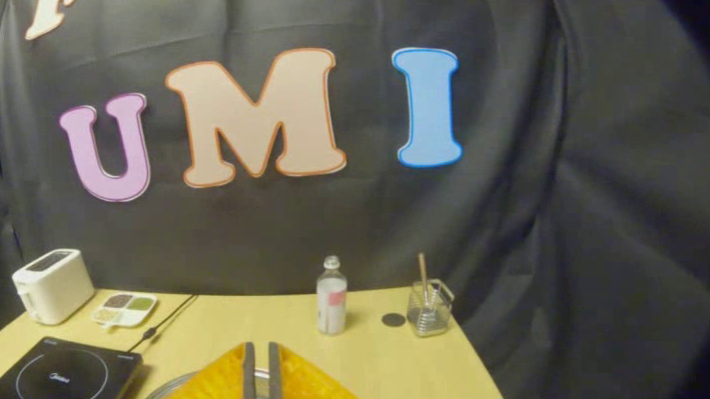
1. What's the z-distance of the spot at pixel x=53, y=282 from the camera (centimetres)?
49.5 cm
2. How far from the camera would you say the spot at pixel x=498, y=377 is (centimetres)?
87.3 cm
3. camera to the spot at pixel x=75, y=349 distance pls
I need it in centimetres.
38.6 cm
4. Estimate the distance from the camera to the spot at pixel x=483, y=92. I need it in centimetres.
71.8 cm
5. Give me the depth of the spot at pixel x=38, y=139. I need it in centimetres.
55.2 cm
